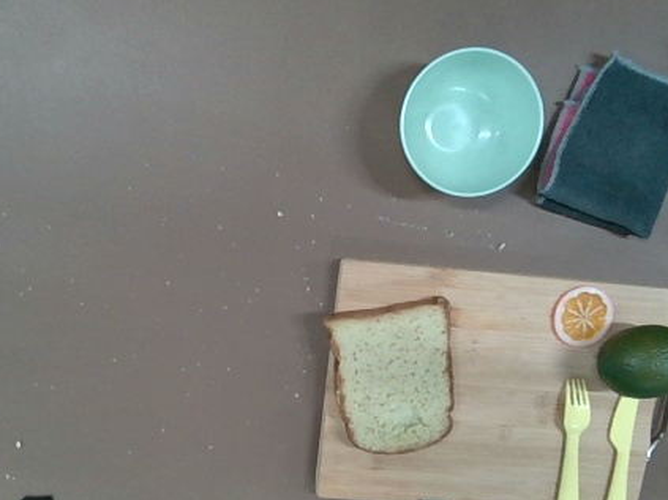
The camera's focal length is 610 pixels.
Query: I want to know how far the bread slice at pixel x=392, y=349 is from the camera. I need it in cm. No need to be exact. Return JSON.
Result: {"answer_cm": 56}
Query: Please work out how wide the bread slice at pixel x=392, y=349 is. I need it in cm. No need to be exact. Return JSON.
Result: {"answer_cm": 11}
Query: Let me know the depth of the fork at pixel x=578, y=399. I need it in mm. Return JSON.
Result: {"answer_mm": 580}
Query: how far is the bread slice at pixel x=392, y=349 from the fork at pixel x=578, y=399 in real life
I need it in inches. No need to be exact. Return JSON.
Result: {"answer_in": 8}
